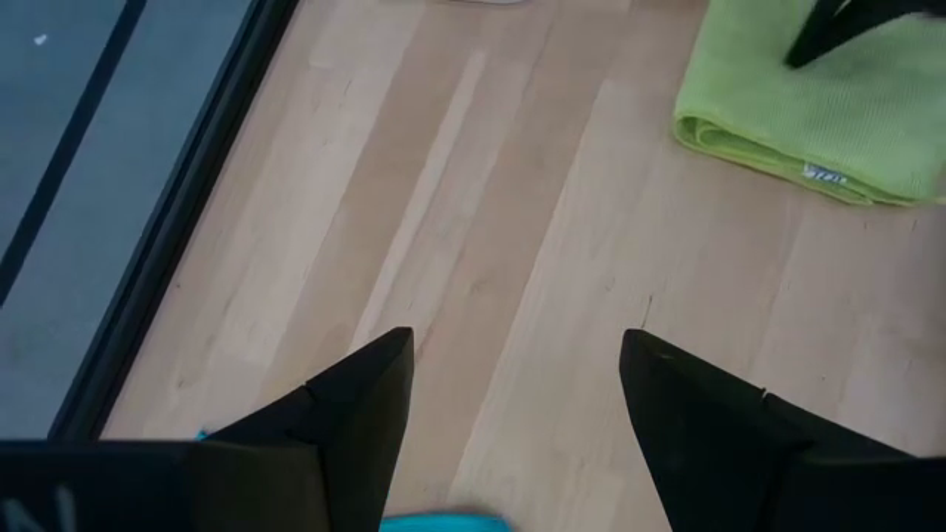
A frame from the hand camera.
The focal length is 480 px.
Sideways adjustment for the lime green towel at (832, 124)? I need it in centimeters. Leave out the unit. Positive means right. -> 20.5
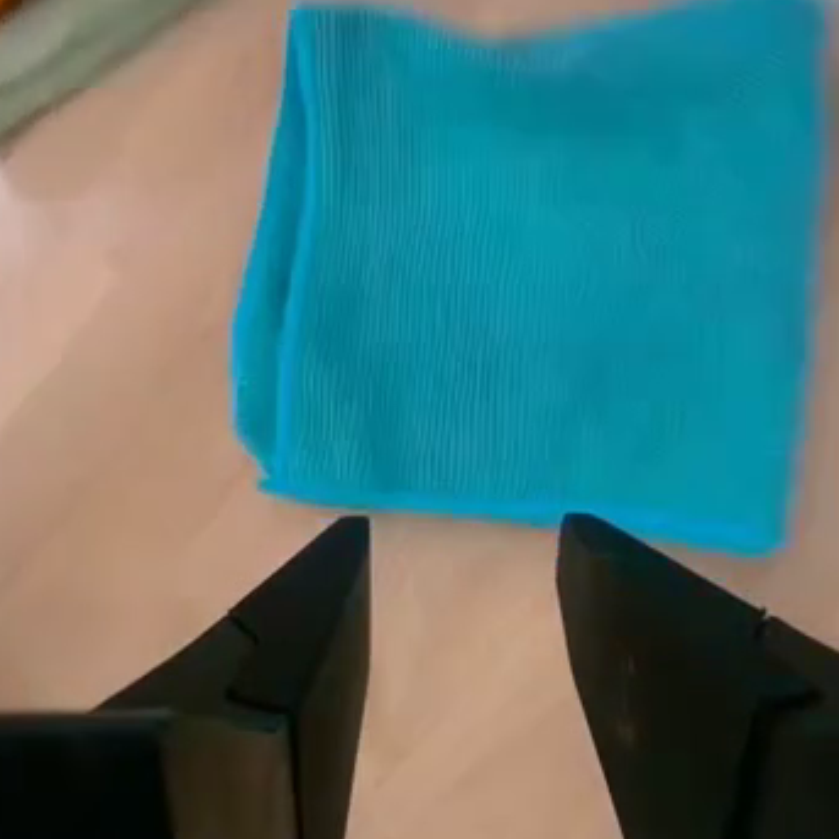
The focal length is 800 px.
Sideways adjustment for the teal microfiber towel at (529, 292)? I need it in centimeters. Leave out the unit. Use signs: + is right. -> 3.0
